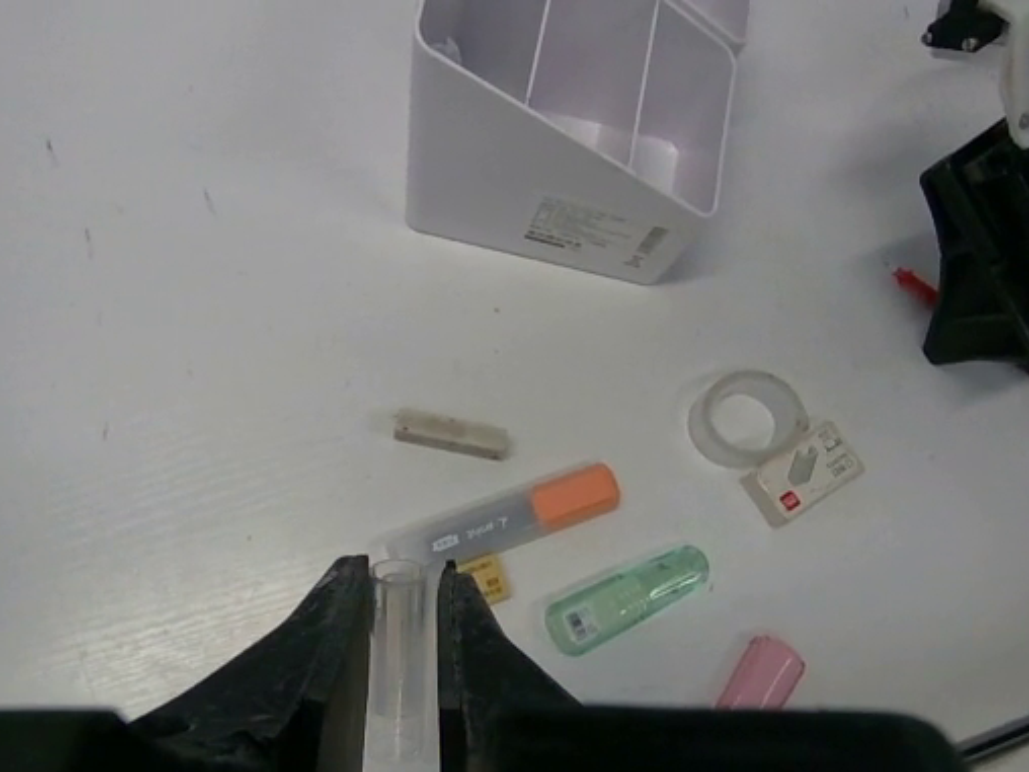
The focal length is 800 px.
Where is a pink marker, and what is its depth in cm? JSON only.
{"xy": [768, 673], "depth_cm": 37.7}
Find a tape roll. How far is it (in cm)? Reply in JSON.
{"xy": [758, 386], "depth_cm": 40.6}
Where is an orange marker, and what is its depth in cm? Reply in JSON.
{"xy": [562, 501], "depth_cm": 38.2}
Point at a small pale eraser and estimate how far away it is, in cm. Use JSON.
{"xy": [799, 477], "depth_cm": 39.5}
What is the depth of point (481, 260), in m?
0.421
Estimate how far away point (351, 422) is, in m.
0.397
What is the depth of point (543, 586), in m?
0.388
